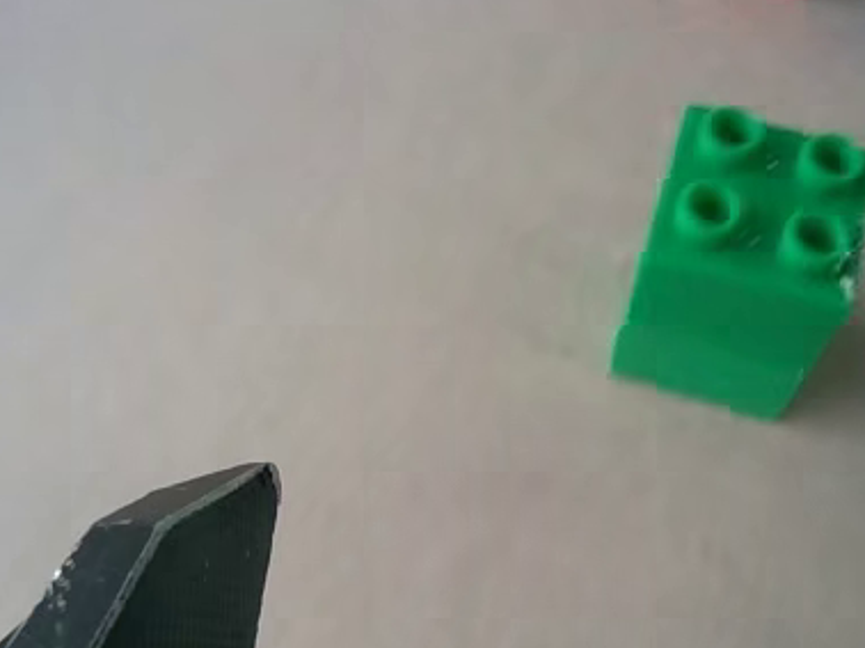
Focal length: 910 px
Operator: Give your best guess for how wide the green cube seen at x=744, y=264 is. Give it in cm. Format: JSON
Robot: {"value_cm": 3.1}
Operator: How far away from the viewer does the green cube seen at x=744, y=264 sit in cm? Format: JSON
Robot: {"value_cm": 13.2}
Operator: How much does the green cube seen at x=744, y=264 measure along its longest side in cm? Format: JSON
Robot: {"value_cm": 4.6}
